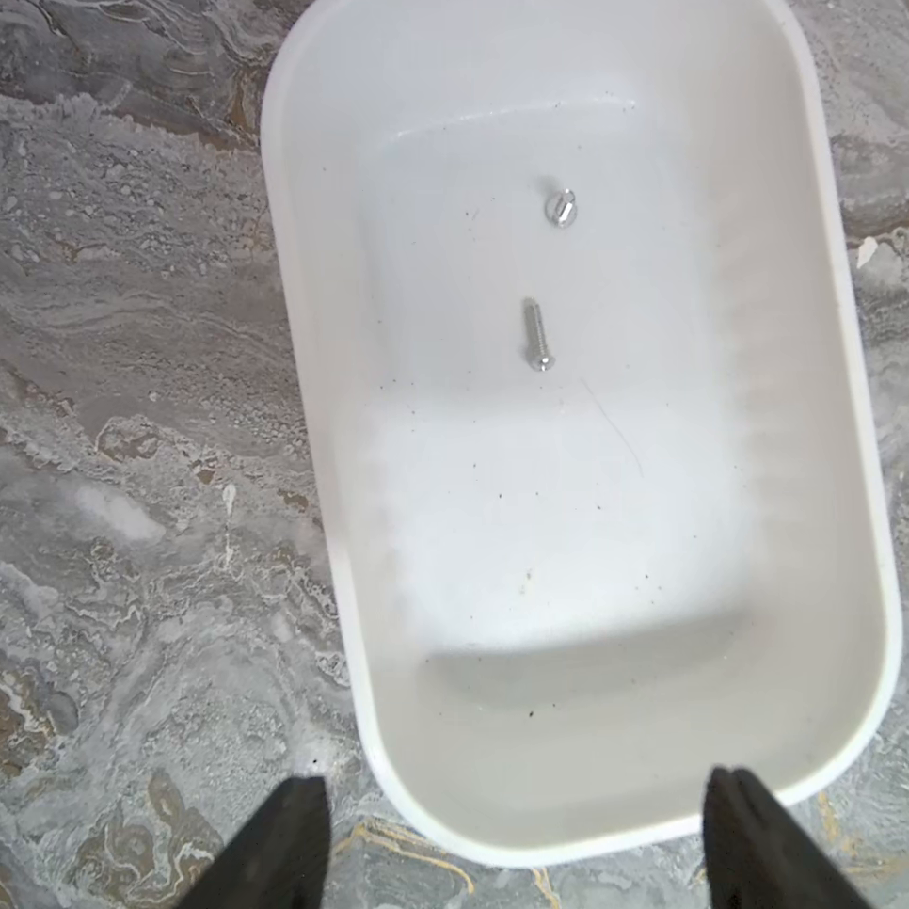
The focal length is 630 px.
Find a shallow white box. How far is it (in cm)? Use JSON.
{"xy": [610, 531], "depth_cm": 24.1}
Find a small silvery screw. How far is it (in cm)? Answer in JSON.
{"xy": [560, 209], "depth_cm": 23.5}
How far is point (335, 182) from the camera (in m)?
0.23
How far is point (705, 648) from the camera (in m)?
0.24
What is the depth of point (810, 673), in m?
0.22
